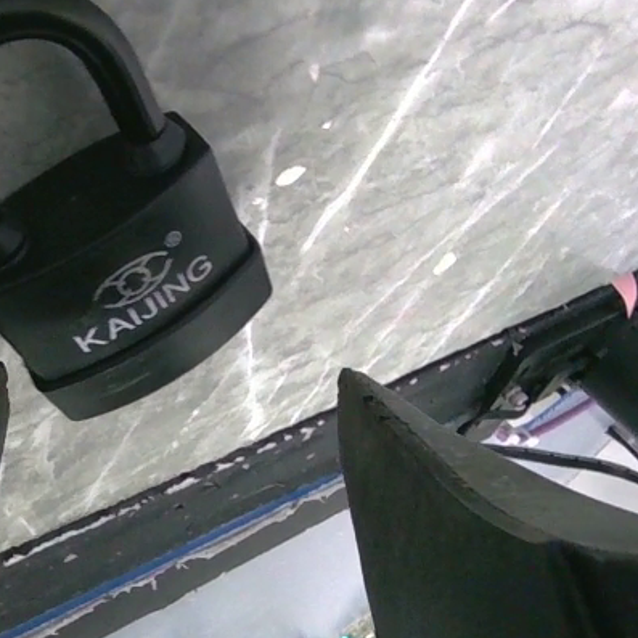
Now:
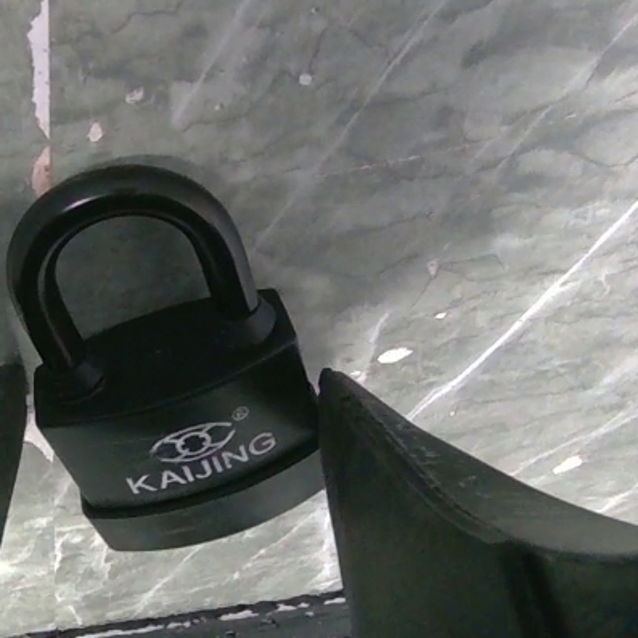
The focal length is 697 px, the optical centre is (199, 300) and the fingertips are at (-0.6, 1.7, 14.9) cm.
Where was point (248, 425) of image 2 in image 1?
[183, 250]
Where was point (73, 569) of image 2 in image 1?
[17, 477]
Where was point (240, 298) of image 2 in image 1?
[146, 122]
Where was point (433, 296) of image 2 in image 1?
[317, 105]
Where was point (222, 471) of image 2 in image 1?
[167, 307]
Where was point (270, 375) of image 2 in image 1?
[194, 191]
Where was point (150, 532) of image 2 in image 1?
[101, 394]
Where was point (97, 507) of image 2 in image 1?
[50, 379]
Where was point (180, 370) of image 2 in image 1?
[105, 209]
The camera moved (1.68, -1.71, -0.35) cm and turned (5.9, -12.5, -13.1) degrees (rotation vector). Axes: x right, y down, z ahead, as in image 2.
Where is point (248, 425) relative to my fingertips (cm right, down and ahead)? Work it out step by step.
In image 1: (183, 250)
Lens distortion: small
Corrected for the turn = (183, 250) rotated by (-5.9, 12.5, 13.1) degrees = (339, 336)
Disparity in x = 339 - 248 = 91 px
Pixels from centre = 339 - 199 = 140 px
Depth = (focal length * move right - pixels from centre * move ahead) / disparity = (697 * 1.68 - 140 * (-0.35)) / 91 = (1170.96 - (-49)) / 91 = 1219.96 / 91 = 13.4 cm
Right of the camera = (x - centre x) * depth / focal length = (248 - 199) * 13.4 / 697 = 0.9 cm
Down from the camera = (y - centre y) * depth / focal length = (425 - 300) * 13.4 / 697 = 2.4 cm
From the fingertips = (right, down, depth) - fingertips = (0.9, 2.4, 13.4) - (-0.6, 1.7, 14.9) = (1.5, 0.7, -1.5) cm
Would the fingertips close on that exact spot? yes
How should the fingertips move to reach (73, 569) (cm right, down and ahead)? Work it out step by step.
In image 1: (17, 477)
Lens distortion: small
Corrected for the turn = (17, 477) rotated by (-5.9, 12.5, 13.1) degrees = (126, 518)
Disparity in x = 126 - 73 = 53 px
Pixels from centre = 126 - 199 = -73 px
Depth = (focal length * move right - pixels from centre * move ahead) / disparity = (697 * 1.68 - (-73) * (-0.35)) / 53 = (1170.96 - 25.55) / 53 = 1145.41 / 53 = 21.6 cm
Right of the camera = (x - centre x) * depth / focal length = (73 - 199) * 21.6 / 697 = -3.9 cm
Down from the camera = (y - centre y) * depth / focal length = (569 - 300) * 21.6 / 697 = 8.3 cm
From the fingertips = (right, down, depth) - fingertips = (-3.9, 8.3, 21.6) - (-0.6, 1.7, 14.9) = (-3.3, 6.6, 6.7) cm
Would the fingertips close on that exact spot? no
